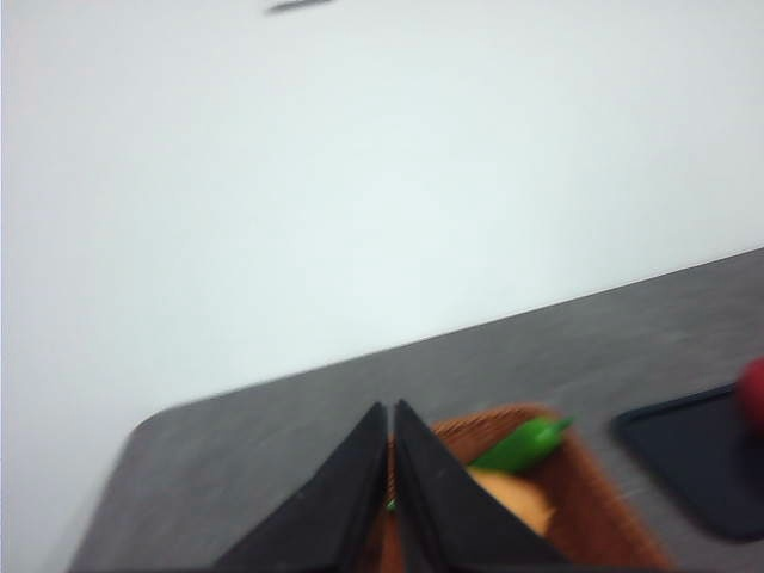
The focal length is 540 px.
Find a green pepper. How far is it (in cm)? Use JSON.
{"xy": [537, 438], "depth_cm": 43.7}
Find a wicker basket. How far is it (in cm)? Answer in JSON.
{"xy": [595, 528], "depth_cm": 38.4}
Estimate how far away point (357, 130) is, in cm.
69.8
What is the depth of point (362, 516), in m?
0.086
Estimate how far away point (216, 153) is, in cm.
67.5
